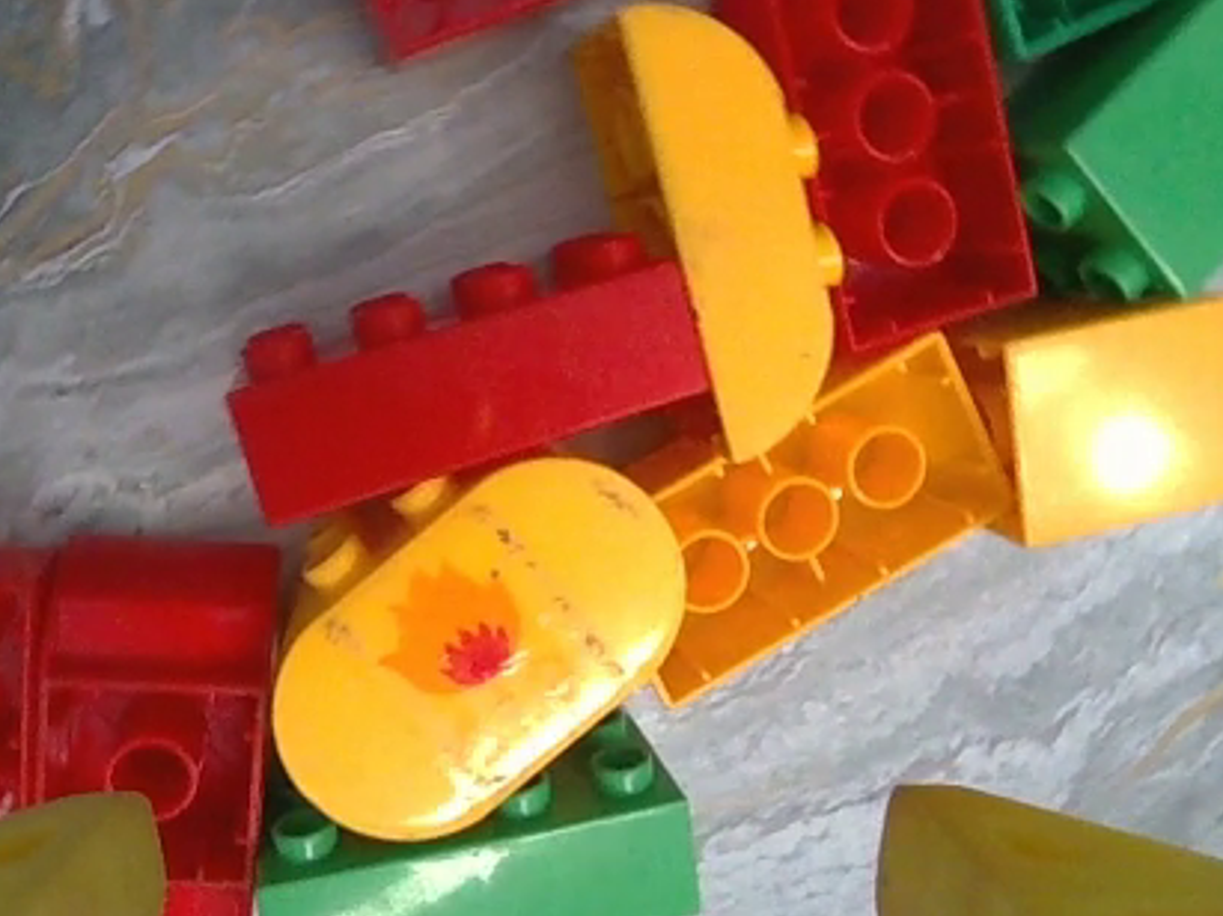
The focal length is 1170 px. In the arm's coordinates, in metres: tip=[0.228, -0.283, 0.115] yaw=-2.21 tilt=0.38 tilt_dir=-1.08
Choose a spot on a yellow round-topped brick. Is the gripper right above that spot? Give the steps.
Yellow round-topped brick: at (480, 623)
Going straight down, the gripper lands at: (433, 620)
Gap right in the image ≈ 0.007 m
Gap up in the image ≈ -0.001 m
Image right, in the arm's axes = (cos(yaw), sin(yaw)) = (cos(-2.21), sin(-2.21)) = (-0.597, -0.803)
Image up, in the arm's axes = (-sin(yaw), cos(yaw)) = (0.803, -0.597)
Move = gap right × image right + gap up × image up = 0.007 × (-0.597, -0.803) + (-0.001) × (0.803, -0.597) = (-0.005, -0.005) m
New position = tip + move = (0.228, -0.283) + (-0.005, -0.005) = (0.223, -0.288) m
Length of the move = √((-0.005)² + (-0.005)²) = 0.007 m
Lined up (within 0.02 m)? 0.007 < 0.02, so yes
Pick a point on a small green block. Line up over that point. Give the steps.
Small green block: at (587, 855)
Going straight down, the gripper lands at: (433, 620)
Gap right in the image ≈ 0.022 m
Gap up in the image ≈ -0.037 m
Image right, in the arm's axes = (cos(yaw), sin(yaw)) = (cos(-2.21), sin(-2.21)) = (-0.597, -0.803)
Image up, in the arm's axes = (-sin(yaw), cos(yaw)) = (0.803, -0.597)
Move = gap right × image right + gap up × image up = 0.022 × (-0.597, -0.803) + (-0.037) × (0.803, -0.597) = (-0.043, 0.004) m
New position = tip + move = (0.228, -0.283) + (-0.043, 0.004) = (0.185, -0.279) m
Length of the move = √((-0.043)² + 0.004²) = 0.043 m
Already lined up (within 0.02 m)? 0.043 ≥ 0.02, so no
